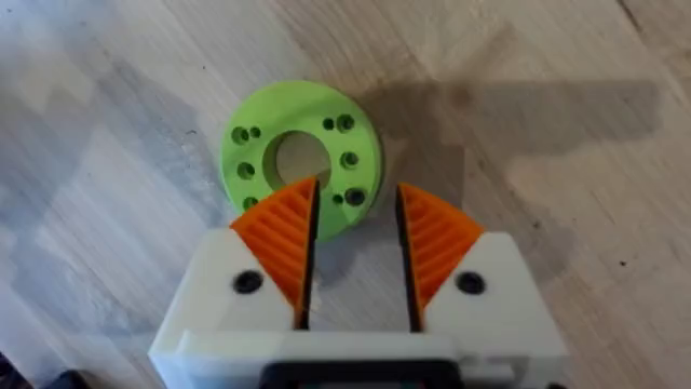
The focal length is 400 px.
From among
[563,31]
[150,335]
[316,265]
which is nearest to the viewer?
[563,31]

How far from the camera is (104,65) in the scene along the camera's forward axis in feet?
0.770

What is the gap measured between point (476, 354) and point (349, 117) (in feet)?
0.396

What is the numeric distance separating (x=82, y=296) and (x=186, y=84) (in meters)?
0.165

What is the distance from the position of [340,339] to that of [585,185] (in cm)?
16.5

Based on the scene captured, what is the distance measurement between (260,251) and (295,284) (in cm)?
2.3

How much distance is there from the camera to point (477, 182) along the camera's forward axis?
0.709ft

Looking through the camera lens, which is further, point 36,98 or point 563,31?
point 36,98

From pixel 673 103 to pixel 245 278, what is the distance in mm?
217

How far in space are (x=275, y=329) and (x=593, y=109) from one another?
0.187 metres

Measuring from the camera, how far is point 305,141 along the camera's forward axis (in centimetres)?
20.8

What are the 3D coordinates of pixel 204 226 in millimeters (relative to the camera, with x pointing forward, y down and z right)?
(246, 23, -90)

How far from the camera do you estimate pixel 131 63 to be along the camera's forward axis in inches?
9.13

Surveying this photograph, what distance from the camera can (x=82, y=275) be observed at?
0.874 feet

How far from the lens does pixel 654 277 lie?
21.2 centimetres

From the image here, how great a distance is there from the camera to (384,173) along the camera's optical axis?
22.3 cm

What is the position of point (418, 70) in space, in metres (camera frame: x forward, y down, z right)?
(0.209, -0.063, 0.036)

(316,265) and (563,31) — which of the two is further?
(316,265)

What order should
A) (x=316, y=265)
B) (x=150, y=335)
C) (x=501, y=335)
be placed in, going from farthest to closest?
(x=150, y=335) → (x=316, y=265) → (x=501, y=335)

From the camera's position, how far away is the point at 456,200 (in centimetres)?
22.0

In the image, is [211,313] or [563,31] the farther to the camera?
[563,31]

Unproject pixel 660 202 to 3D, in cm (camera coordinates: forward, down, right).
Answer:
(20.5, 0.7, 16.1)

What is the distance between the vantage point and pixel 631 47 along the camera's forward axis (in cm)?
19.3
